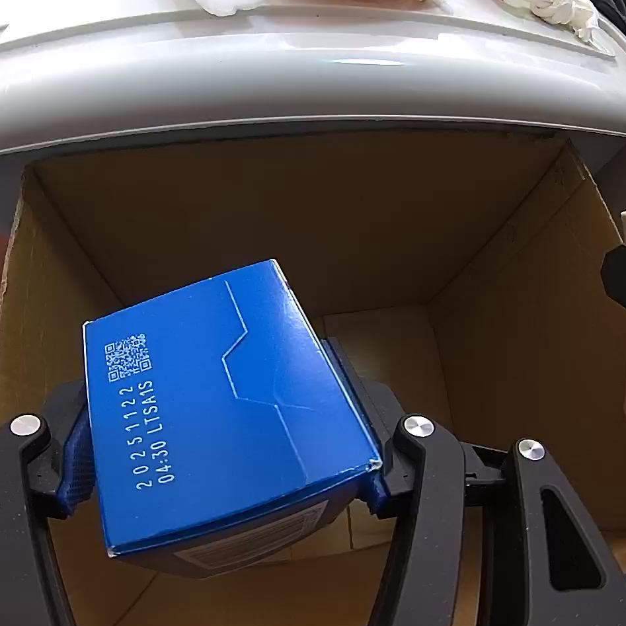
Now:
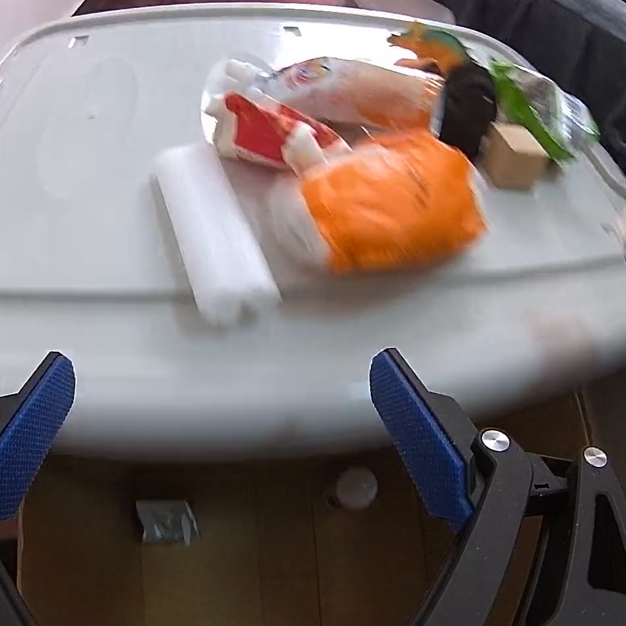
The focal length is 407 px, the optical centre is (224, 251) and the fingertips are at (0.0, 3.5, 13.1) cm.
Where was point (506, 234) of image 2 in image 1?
[477, 7]
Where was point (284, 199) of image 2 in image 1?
out of view
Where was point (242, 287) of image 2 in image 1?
out of view
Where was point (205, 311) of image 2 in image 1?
[204, 0]
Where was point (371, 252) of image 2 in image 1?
out of view
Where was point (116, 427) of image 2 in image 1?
[123, 88]
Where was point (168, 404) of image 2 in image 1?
[171, 63]
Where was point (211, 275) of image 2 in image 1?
out of view
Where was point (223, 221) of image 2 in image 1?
out of view
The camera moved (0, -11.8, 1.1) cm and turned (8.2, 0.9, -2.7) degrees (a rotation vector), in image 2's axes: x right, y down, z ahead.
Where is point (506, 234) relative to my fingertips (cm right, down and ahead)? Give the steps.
In image 1: (477, 7)
Lens distortion: too large to triangulate
Estimated depth ~ 21.7 cm
Right of the camera ~ 18.1 cm
Down from the camera ~ -1.1 cm
Offset = (right, down, depth) - fingertips = (18.1, -1.1, 21.7) - (0.0, 3.5, 13.1) = (18.1, -4.6, 8.6) cm
Between the fingers? no
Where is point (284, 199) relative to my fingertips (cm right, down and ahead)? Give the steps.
In image 1: out of view, so can't triangulate
Estimated depth ~ 19.2 cm
Right of the camera = (x - centre x) * depth / focal length = (284 - 224) * 19.2 / 407 = 2.8 cm
Down from the camera = (y - centre y) * depth / focal length = (199 - 251) * 19.2 / 407 = -2.5 cm
Offset = (right, down, depth) - fingertips = (2.8, -2.5, 19.2) - (0.0, 3.5, 13.1) = (2.8, -6.0, 6.1) cm
Between the fingers? no
